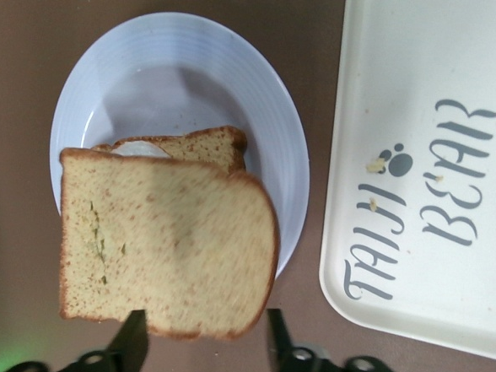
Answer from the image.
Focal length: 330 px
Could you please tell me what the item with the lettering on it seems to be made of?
It seems to be made of smooth, cream-coloured plastic.
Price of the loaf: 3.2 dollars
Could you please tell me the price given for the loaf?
The price given for the loaf is 3.2 dollars.
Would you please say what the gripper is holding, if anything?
Nothing that can be seen
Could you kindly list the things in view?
There are slices of bread on a round plate, a pale tray with lettering, a brown surface and the dark gripper's fingers.
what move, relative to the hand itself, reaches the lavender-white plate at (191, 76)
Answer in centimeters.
Should be 1 cm left, 14 cm up and 8 cm forward.
